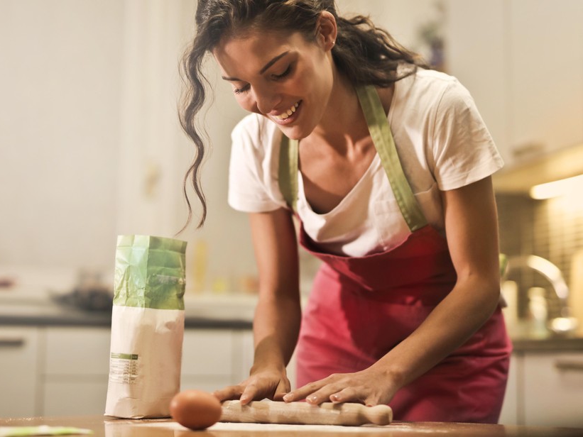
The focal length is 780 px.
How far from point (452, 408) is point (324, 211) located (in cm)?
39

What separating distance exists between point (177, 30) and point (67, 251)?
109 centimetres

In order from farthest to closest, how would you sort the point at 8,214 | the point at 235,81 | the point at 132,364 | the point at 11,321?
the point at 8,214 > the point at 11,321 > the point at 235,81 > the point at 132,364

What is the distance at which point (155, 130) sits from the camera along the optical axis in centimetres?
340

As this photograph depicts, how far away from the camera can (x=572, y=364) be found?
2227 millimetres

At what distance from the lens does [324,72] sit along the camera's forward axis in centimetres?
120

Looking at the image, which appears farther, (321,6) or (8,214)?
(8,214)

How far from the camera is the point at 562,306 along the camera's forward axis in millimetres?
2870

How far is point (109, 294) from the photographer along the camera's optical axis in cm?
288

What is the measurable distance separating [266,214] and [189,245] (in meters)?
2.05

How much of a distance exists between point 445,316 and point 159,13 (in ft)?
8.59

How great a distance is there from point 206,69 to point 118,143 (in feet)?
7.09

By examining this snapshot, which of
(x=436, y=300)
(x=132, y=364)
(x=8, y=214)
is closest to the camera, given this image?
(x=132, y=364)

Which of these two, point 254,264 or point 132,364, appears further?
point 254,264

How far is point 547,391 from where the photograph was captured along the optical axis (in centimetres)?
237

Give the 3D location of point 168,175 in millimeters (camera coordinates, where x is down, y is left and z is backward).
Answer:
(-188, 536, -3401)

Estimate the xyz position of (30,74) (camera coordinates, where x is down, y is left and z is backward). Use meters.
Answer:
(-0.60, 1.09, -3.23)

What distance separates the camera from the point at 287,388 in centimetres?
113

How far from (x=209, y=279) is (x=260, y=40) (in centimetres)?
240

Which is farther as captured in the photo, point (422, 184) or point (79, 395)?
point (79, 395)

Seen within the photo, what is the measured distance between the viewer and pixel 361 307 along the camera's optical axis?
1428mm

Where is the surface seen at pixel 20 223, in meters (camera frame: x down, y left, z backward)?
(0.02, 1.11, -3.19)

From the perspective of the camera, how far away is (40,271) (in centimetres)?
320
